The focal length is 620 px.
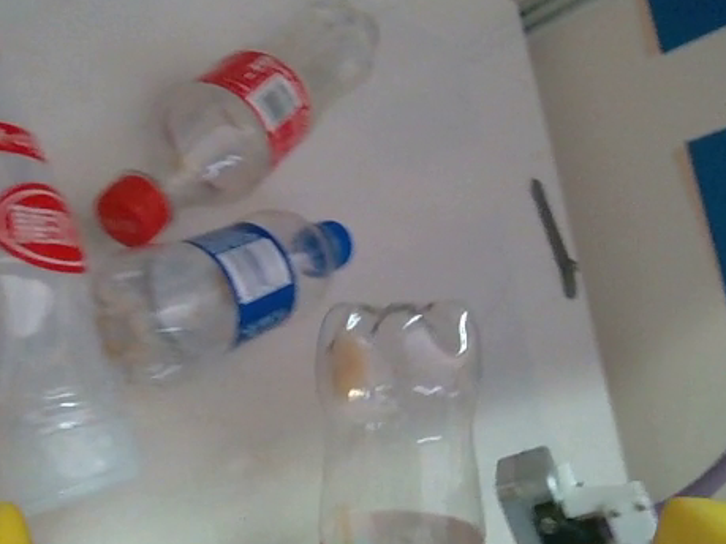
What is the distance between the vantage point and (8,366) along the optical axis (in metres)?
0.198

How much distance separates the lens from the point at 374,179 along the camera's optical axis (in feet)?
1.557

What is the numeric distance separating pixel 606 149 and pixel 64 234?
715mm

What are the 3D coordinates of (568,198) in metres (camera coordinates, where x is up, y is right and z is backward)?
(0.094, 0.264, -0.820)

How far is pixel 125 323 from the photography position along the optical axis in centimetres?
24.3

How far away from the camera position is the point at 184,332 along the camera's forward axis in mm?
253

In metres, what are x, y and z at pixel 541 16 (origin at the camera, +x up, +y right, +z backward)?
(0.330, 0.231, -0.832)

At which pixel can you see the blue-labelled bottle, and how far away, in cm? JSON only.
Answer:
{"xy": [226, 283], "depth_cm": 26.8}

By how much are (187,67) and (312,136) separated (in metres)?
0.101

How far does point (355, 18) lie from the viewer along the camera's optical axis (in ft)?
1.315

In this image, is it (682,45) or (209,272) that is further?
(682,45)

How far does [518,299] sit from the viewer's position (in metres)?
0.600

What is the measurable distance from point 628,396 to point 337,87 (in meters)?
0.564

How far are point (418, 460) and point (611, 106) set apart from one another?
67.1cm

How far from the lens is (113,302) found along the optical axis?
0.801ft

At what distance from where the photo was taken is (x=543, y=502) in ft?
0.762

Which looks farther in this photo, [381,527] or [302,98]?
[302,98]

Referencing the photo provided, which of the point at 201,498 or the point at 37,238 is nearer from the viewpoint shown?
the point at 37,238
